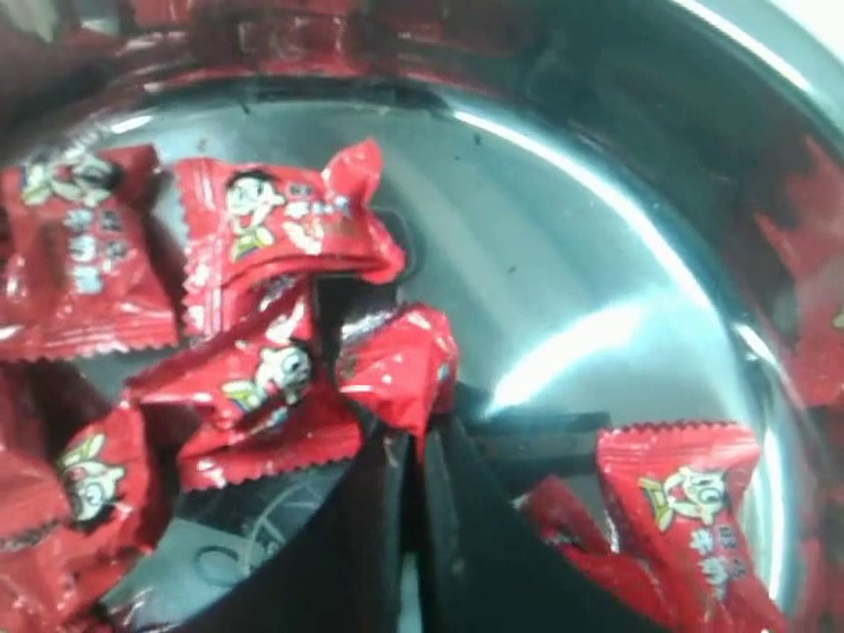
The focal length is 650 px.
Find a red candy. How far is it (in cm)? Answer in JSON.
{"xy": [83, 293], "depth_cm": 10.9}
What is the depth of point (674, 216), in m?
0.123
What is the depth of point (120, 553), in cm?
11.0
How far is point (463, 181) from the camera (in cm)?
12.1
